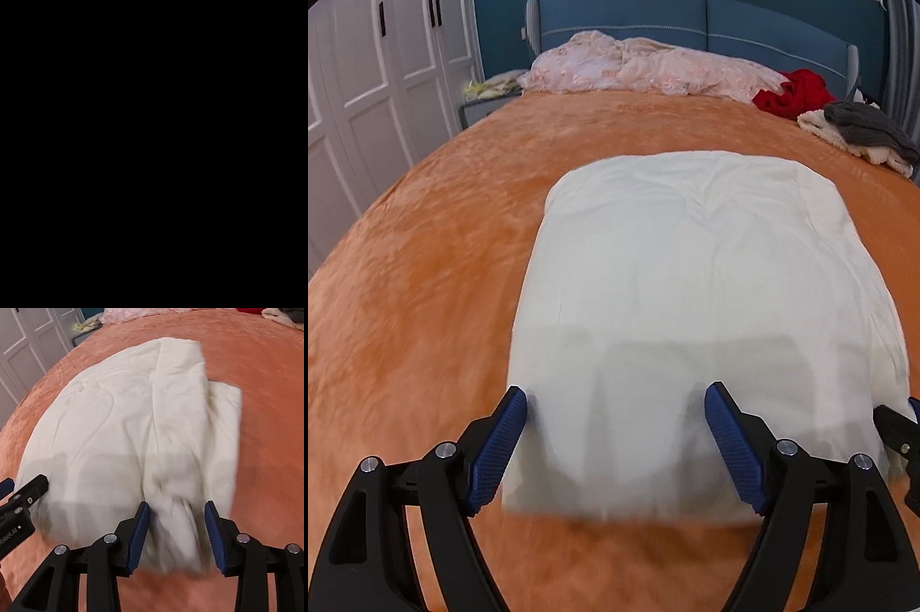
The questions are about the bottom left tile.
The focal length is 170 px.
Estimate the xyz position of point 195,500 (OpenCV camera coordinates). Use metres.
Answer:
(0.028, 0.027, 0.108)

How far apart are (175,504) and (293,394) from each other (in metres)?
0.294

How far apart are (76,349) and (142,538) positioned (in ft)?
3.411

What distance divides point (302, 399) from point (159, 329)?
62.7 cm

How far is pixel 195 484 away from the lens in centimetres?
11.0

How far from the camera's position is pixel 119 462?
12.5 centimetres

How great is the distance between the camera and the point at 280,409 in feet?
0.674

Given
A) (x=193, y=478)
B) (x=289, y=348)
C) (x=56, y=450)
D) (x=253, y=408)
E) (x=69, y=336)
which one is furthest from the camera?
(x=69, y=336)

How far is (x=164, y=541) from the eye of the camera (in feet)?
0.335

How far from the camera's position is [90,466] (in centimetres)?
12.9

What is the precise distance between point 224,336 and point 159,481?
542 mm

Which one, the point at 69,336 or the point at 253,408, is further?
the point at 69,336

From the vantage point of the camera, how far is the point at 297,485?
14.3cm

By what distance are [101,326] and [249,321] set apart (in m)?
1.386

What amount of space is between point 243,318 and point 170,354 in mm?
803

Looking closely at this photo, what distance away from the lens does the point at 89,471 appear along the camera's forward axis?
0.418ft

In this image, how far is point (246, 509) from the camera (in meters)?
0.151

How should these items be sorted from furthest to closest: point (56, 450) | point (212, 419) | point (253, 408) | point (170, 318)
point (170, 318) > point (253, 408) > point (56, 450) > point (212, 419)

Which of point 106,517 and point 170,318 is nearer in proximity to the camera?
point 106,517

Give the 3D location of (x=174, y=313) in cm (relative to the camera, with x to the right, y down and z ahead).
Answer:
(10.2, -90.4, 78.5)

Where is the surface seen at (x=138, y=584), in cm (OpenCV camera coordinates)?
(-1.8, 12.2, 14.1)

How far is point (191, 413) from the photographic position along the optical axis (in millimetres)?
129

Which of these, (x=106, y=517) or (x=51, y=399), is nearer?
(x=106, y=517)
